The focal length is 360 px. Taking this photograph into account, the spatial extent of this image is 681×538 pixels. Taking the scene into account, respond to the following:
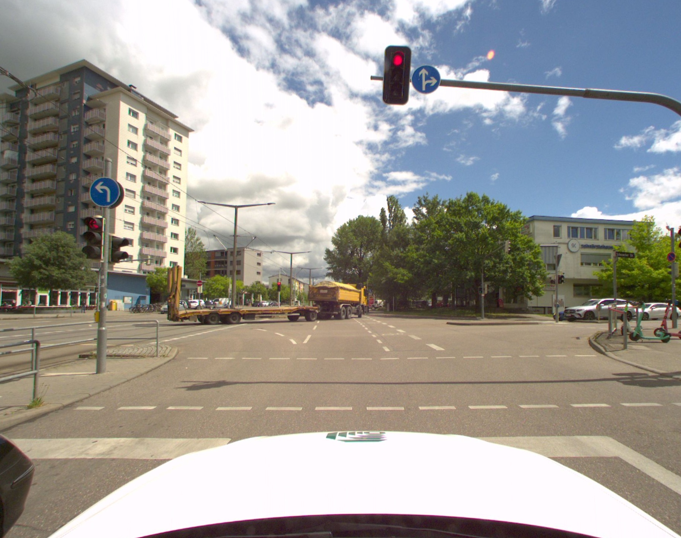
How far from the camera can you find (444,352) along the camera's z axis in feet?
31.3

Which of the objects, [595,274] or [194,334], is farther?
[595,274]

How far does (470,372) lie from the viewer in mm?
7091

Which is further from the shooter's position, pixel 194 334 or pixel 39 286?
pixel 39 286

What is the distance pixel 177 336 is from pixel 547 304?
38.7m

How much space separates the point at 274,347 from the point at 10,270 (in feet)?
147

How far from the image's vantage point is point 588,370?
6880 millimetres

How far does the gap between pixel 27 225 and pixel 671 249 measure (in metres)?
95.0

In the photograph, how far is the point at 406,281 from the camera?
135 feet

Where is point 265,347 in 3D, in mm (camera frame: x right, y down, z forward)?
(-2260, 2396, 11058)

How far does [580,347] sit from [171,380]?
1051cm

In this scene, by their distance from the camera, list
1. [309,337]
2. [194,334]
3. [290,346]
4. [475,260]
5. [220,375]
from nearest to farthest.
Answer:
[220,375]
[290,346]
[309,337]
[194,334]
[475,260]

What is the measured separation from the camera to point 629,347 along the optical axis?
30.3ft

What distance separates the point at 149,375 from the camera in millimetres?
7156

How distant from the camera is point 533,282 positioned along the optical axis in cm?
3282

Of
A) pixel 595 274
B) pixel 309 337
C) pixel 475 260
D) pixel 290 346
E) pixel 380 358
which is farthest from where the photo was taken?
pixel 595 274

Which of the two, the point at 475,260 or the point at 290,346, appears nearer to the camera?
the point at 290,346

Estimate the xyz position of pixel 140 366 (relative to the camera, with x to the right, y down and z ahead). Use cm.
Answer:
(-428, 209, 781)

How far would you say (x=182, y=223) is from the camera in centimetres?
7385

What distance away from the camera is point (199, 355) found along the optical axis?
9778mm

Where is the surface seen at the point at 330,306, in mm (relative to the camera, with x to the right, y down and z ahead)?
(-723, 3026, 28842)

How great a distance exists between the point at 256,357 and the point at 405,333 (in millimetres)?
7995

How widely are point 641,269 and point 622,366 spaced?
36440 millimetres
